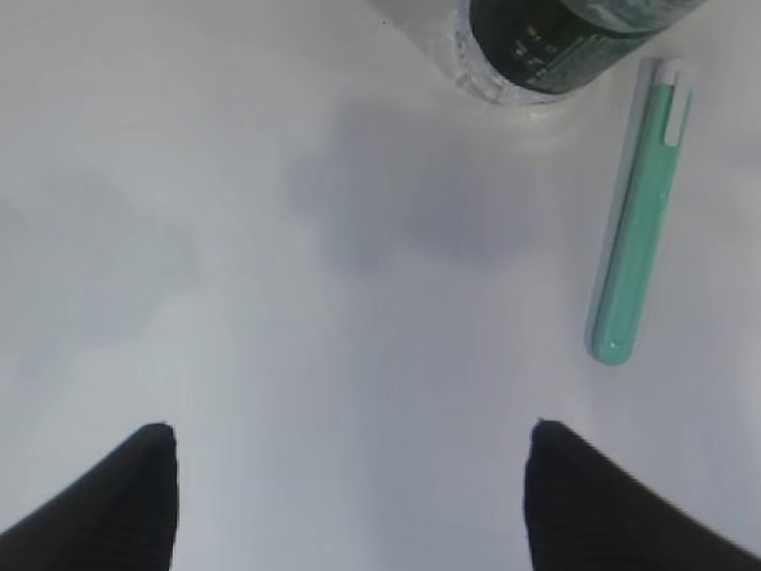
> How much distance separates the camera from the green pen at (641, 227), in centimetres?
approximately 27.0 centimetres
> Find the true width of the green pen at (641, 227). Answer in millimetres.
approximately 16 millimetres
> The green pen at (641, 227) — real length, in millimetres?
approximately 126 millimetres
